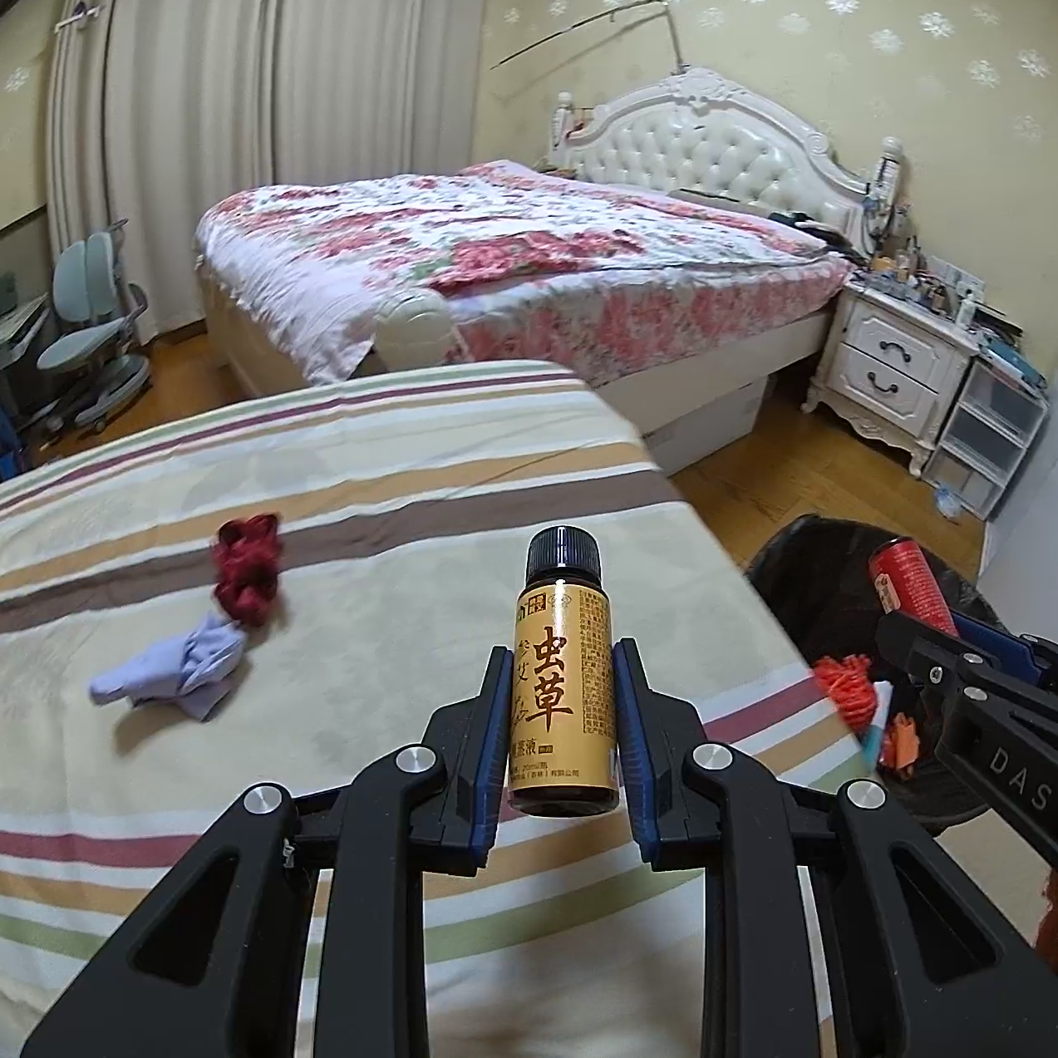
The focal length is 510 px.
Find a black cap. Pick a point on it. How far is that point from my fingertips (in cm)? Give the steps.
Where the fingertips would meet: pixel (560, 669), depth ~ 13.1 cm
Black cap: pixel (562, 545), depth ~ 12.9 cm
Forward = object depth - fingertip depth = 12.9 - 13.1 = -0.2 cm
Right of the fingertips ~ 0.0 cm
Down from the fingertips ~ -3.3 cm
Distance = sqrt(forward**2 + right**2 + down**2) = sqrt((-0.2)**2 + 0.0**2 + (-3.3)**2) = 3.3 cm
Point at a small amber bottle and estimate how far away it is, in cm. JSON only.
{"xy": [562, 730], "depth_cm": 9.7}
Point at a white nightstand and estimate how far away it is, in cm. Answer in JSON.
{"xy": [894, 361], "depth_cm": 141.9}
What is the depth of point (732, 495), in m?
1.346
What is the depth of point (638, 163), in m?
2.038
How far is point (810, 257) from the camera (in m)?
1.291
